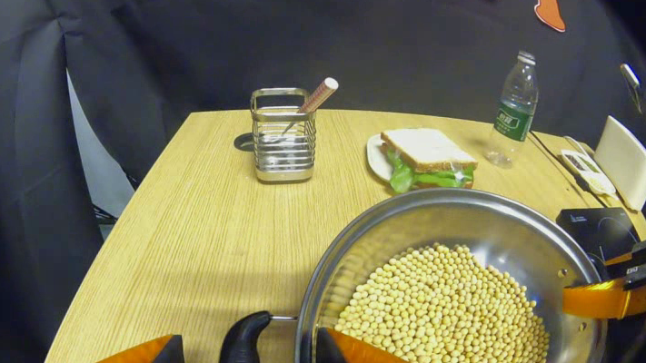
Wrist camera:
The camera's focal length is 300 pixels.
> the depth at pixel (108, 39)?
about 399 mm
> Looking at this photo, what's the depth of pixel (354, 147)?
about 416 mm
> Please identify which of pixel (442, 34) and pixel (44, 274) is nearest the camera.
pixel (44, 274)
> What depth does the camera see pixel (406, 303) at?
about 192 mm
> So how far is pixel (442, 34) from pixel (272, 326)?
about 665 mm
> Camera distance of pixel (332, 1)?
about 472 mm
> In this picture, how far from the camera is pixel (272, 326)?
about 186 mm
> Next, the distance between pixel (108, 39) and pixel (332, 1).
about 463 mm
